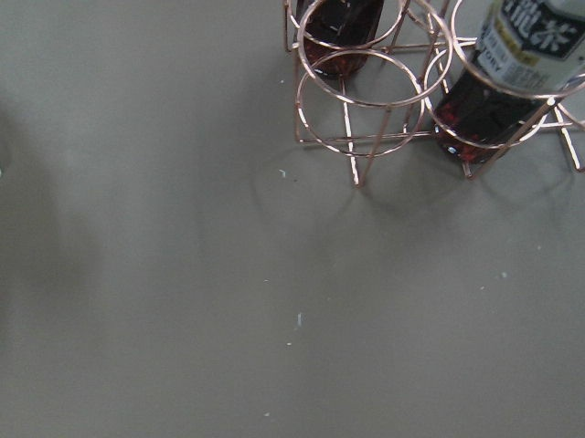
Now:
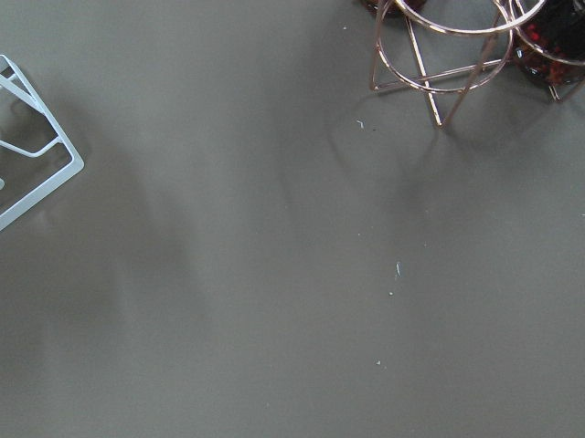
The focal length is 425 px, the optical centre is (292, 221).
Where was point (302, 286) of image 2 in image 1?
[200, 327]
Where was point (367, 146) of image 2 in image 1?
[287, 195]
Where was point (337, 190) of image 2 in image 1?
[251, 234]
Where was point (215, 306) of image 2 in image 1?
[107, 337]
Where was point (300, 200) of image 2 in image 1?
[213, 239]
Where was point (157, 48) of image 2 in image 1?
[99, 72]
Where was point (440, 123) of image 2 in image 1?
[357, 183]
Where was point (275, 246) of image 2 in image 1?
[180, 283]
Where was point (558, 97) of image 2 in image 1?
[469, 174]
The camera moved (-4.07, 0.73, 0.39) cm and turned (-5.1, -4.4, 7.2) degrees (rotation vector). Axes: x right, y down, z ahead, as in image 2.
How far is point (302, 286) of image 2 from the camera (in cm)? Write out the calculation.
Match in image 1: (200, 327)
Lens distortion: small
Without the rotation = (200, 327) rotated by (5.1, 4.4, -7.2) degrees = (246, 295)
Shift in x = 246 − 302 = -56 px
Pixels from centre = 246 − 292 = -46 px
Depth = (focal length × move right − pixels from centre × move ahead) / shift = (425 × (-4.07) − (-46) × 0.39) / (-56) = (-1729.75 − (-17.94)) / (-56) = -1711.81 / (-56) = 30.6 cm
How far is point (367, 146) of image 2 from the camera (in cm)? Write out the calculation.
Match in image 1: (287, 195)
Lens distortion: small
Without the rotation = (287, 195) rotated by (5.1, 4.4, -7.2) degrees = (314, 156)
Shift in x = 314 − 367 = -53 px
Pixels from centre = 314 − 292 = 22 px
Depth = (focal length × move right − pixels from centre × move ahead) / shift = (425 × (-4.07) − 22 × 0.39) / (-53) = (-1729.75 − 8.58) / (-53) = -1738.33 / (-53) = 32.8 cm
